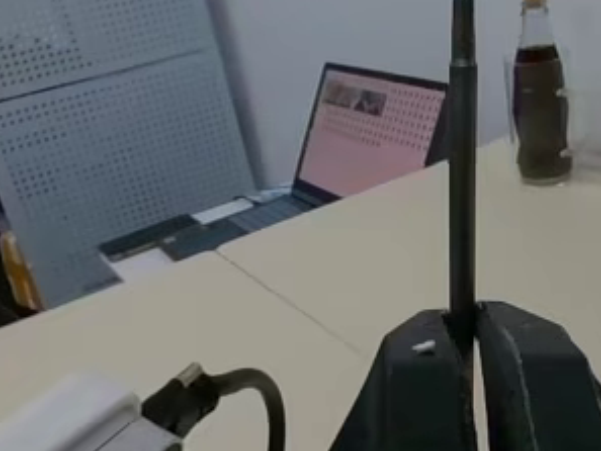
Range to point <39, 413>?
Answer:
0.162 metres
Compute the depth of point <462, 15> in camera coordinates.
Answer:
0.112 metres
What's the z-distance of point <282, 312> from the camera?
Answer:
0.644 metres
